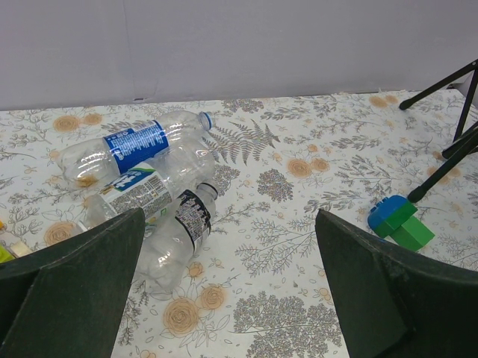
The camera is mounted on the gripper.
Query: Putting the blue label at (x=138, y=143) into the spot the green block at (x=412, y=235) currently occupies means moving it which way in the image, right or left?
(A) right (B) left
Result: (A)
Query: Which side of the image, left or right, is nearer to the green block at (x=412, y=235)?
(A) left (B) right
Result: (B)
